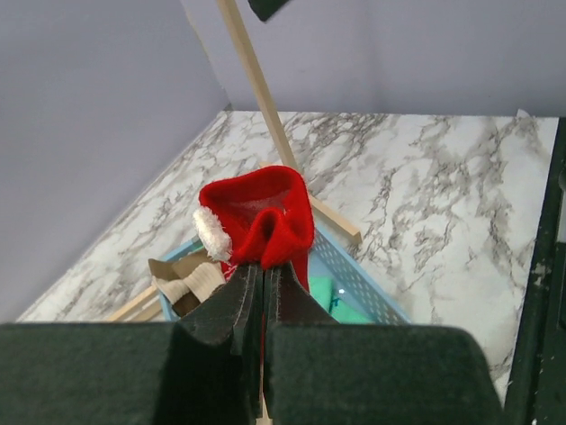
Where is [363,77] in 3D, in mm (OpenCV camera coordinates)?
(161, -270, 709)

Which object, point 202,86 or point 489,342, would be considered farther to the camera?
point 202,86

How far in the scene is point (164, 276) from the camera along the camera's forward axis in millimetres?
456

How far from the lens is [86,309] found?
0.586 metres

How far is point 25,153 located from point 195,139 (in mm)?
373

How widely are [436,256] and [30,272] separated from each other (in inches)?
26.84

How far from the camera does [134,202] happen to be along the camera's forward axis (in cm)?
77.3

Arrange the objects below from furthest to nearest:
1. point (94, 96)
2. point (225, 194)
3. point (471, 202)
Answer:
point (94, 96) → point (471, 202) → point (225, 194)

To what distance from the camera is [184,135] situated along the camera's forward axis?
868 mm

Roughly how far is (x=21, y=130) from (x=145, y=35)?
0.316m

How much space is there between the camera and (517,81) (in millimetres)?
572

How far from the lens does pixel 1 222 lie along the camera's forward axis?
0.583m

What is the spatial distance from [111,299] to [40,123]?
326mm

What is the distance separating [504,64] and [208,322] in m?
0.668

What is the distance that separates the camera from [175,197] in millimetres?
731

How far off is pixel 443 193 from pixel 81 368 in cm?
54.1

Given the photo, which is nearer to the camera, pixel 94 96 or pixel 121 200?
pixel 94 96

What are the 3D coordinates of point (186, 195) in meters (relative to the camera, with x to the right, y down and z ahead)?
(-0.197, -0.034, 0.722)

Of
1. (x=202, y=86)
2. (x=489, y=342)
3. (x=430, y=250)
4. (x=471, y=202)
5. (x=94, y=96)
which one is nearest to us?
(x=489, y=342)

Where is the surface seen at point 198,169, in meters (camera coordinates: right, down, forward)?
(-0.186, -0.094, 0.776)

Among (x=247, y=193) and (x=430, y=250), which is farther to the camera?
(x=430, y=250)

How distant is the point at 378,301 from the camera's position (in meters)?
0.357

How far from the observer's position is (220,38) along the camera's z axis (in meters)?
0.815
